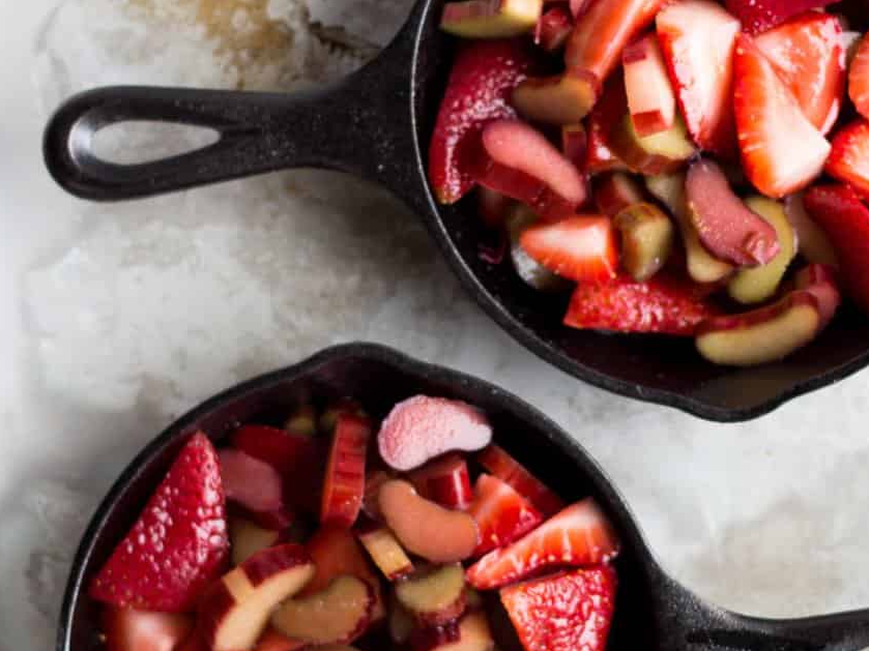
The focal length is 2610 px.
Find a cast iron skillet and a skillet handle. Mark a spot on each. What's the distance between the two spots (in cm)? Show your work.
Cast iron skillet: at (647, 626), depth ≈ 68.6 cm
Skillet handle: at (242, 132), depth ≈ 67.9 cm
Offset across the image ≈ 16.7 cm
Depth offset = 68.6 - 67.9 = 0.7 cm
Straight-line distance = √(offset across the image² + depth offset²) = √(16.7² + 0.7²) = 16.7 cm
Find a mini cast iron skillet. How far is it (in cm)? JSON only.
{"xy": [417, 81], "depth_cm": 68.5}
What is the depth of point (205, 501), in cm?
68.9
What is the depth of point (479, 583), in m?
0.687
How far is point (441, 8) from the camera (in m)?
0.694
